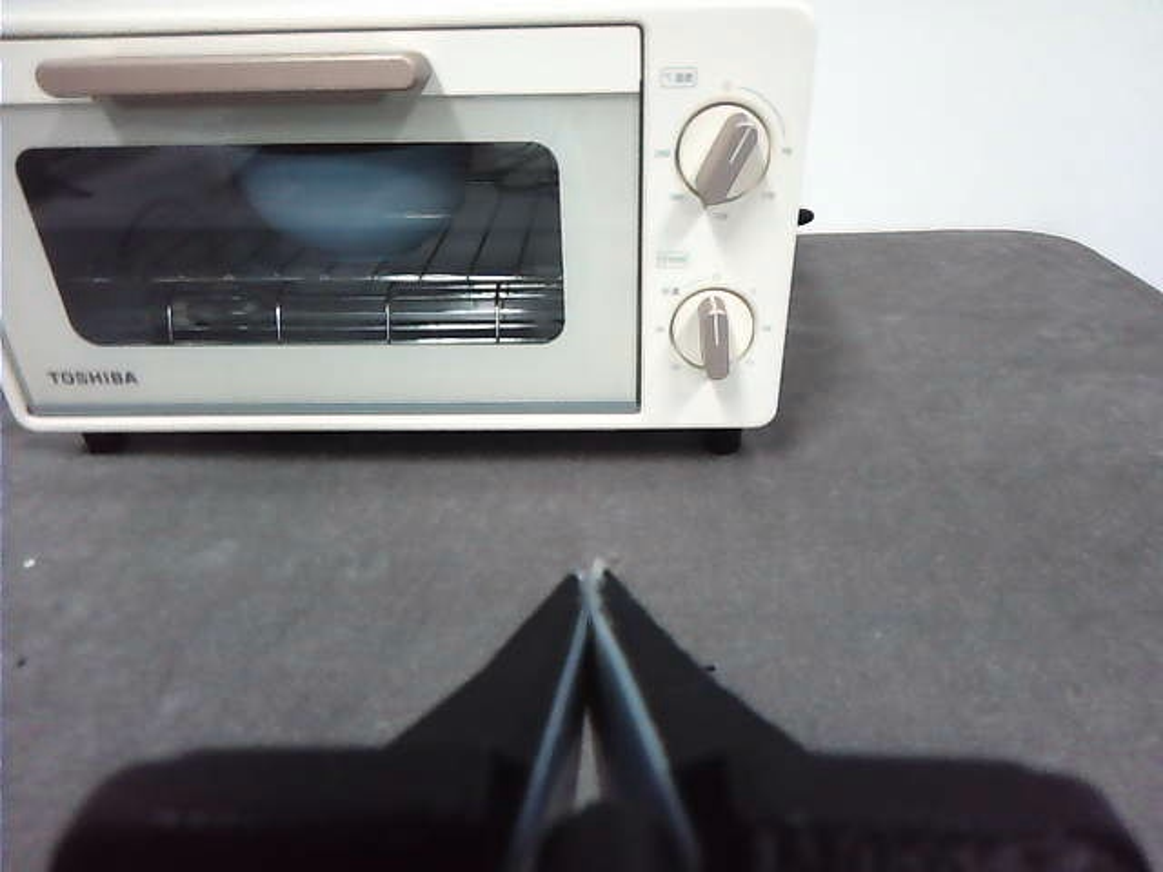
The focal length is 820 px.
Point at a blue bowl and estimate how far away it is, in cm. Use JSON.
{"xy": [389, 182], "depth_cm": 33.5}
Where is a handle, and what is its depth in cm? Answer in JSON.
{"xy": [211, 73], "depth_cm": 29.3}
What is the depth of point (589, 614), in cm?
11.3
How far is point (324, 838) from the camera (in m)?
0.053
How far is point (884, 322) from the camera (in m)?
0.570
